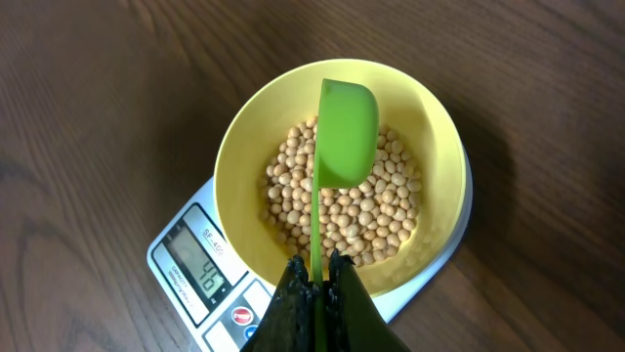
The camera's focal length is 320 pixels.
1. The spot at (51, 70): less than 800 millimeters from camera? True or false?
true
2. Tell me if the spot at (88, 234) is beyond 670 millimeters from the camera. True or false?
false
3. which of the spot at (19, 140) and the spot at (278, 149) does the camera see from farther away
the spot at (19, 140)
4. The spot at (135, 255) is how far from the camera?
255 millimeters
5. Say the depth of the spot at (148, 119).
296 millimeters
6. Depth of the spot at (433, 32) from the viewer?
252 millimeters
